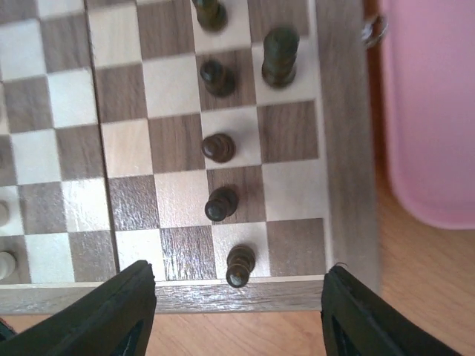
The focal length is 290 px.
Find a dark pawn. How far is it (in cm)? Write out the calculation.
Position in the image: (241, 257)
Opposite edges: (227, 265), (254, 267)
Apparent size = √((254 − 227)² + (267 − 265)²) = 27 px
Real size ≈ 1.5 cm
Distance from the camera = focal length × real size ÷ apparent size = 290 × 1.5 ÷ 27 = 16.1 cm
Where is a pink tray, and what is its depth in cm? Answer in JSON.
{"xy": [429, 41], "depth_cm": 15.7}
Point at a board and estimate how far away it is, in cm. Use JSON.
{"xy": [109, 181], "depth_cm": 16.5}
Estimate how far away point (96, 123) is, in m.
0.16
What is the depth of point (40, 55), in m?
0.16
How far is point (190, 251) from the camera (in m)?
0.16
